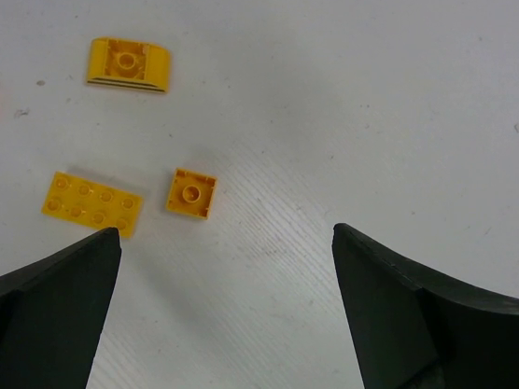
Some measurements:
How wide do my fingers need to spread to hold the square yellow brick near (192, 188)?
31 mm

